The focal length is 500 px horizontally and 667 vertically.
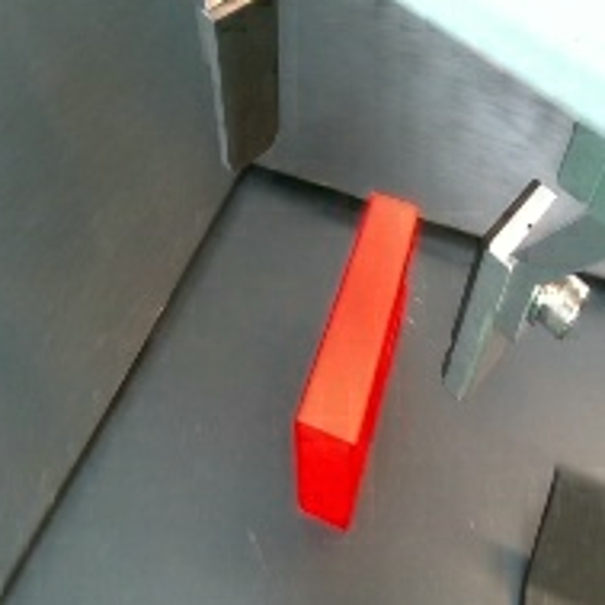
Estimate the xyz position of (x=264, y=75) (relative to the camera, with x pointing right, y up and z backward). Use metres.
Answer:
(-0.012, 0.055, -0.167)

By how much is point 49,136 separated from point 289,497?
17.7 centimetres

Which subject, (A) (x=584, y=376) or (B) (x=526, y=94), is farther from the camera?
(B) (x=526, y=94)

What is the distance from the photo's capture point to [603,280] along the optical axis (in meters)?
0.286

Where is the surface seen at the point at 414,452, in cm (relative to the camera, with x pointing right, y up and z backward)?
(5.5, -5.6, -24.3)

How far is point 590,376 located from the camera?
263mm

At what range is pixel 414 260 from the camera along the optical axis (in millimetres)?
307

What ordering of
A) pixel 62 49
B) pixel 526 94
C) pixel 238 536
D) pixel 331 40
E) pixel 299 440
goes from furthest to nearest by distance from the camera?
pixel 331 40, pixel 526 94, pixel 62 49, pixel 238 536, pixel 299 440

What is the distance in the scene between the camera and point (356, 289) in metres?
0.212

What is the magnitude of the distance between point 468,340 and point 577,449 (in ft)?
0.529

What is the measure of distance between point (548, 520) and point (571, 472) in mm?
17

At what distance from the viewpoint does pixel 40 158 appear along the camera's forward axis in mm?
246

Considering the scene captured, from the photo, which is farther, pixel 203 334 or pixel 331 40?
pixel 331 40

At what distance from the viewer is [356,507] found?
0.229m

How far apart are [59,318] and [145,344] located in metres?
0.049

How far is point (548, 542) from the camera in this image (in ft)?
0.654

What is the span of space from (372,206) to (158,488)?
0.142 metres

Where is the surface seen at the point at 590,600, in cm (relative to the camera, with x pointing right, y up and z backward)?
(11.9, -9.2, -19.7)

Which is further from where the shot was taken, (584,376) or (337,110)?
(337,110)

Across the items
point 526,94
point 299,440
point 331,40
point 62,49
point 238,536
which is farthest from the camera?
point 331,40

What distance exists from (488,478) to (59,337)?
21.1cm

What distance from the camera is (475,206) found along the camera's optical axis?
0.988 ft

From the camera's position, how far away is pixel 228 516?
0.229 metres
